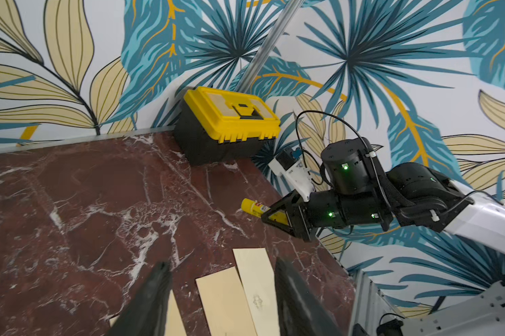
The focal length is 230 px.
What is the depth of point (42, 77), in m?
0.423
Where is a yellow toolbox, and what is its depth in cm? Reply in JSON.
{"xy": [228, 123], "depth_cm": 61.6}
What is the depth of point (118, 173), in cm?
53.6
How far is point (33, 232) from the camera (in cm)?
37.4
